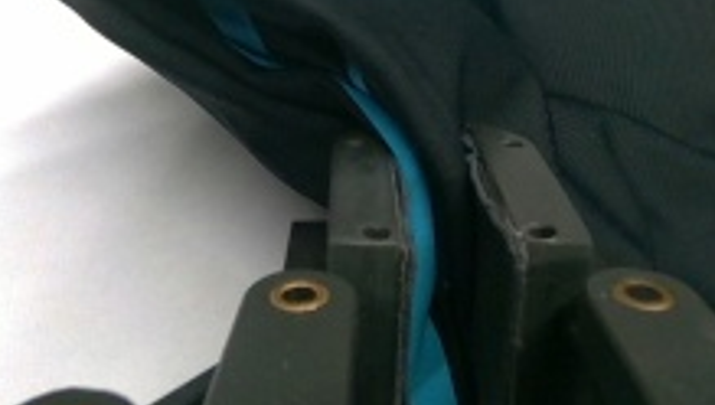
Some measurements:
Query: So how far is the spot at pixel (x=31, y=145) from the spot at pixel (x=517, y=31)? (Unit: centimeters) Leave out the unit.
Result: 11.0
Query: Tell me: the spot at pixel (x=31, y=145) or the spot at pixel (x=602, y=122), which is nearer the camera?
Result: spot at pixel (x=31, y=145)
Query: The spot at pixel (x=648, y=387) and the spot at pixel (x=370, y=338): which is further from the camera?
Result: spot at pixel (x=370, y=338)
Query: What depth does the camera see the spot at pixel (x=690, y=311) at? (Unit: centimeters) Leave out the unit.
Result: 6.7
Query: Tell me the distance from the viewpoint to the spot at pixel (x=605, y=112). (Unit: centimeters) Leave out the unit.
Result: 15.9
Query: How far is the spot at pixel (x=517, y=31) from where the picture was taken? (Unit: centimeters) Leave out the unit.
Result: 16.6
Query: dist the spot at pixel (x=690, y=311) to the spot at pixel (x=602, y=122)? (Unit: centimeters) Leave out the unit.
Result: 9.7
